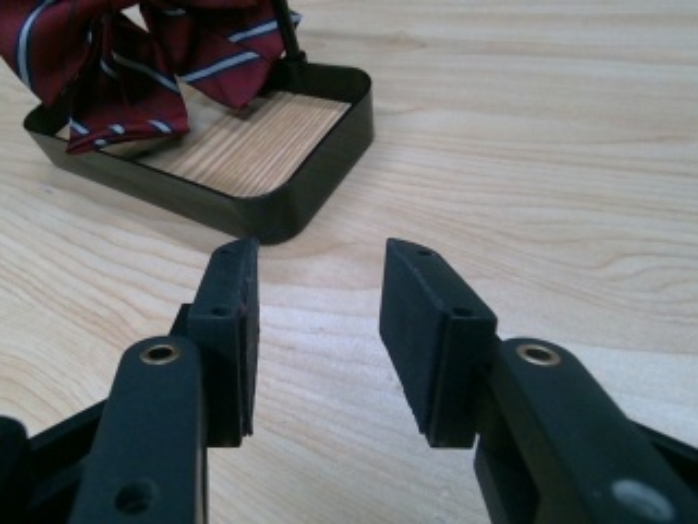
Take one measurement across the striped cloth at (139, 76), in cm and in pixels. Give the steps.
Physical size ≈ 12.1 cm
Edge pixels: (18, 76), (267, 76)
Size in pixels = 267 − 18 = 249 px
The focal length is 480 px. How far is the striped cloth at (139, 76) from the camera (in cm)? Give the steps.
Depth = focal length × physical size ÷ size in pixels = 480 × 12.1 ÷ 249 = 23.3 cm
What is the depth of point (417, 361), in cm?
8.6
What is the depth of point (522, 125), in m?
0.22
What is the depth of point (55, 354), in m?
0.20
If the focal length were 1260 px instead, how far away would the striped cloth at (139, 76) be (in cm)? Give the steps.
Depth = focal length × physical size ÷ size in pixels = 1260 × 12.1 ÷ 249 = 61.2 cm
